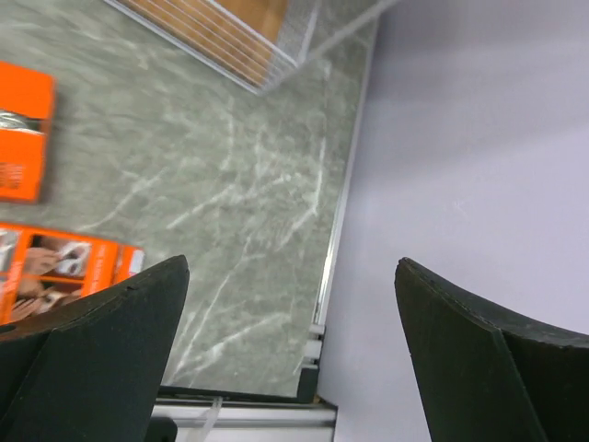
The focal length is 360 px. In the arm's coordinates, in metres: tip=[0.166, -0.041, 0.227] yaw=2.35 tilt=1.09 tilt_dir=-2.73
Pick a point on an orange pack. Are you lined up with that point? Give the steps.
Orange pack: pixel (28, 91)
Spot straight below the gripper: (161, 258)
Gap right in the image ≈ -0.108 m
Gap up in the image ≈ 0.124 m
Image right, in the arm's axes = (cos(yaw), sin(yaw)) = (cos(2.35), sin(2.35)) = (-0.703, 0.711)
Image up, in the arm's axes = (-sin(yaw), cos(yaw)) = (-0.711, -0.703)
Move = gap right × image right + gap up × image up = -0.108 × (-0.703, 0.711) + 0.124 × (-0.711, -0.703) = (-0.012, -0.164) m
Target = tip + move = (0.166, -0.041) + (-0.012, -0.164) = (0.154, -0.205) m
Length of the move = √((-0.012)² + (-0.164)²) = 0.164 m
Lined up (within 0.02 m)? 0.164 ≥ 0.02, so no
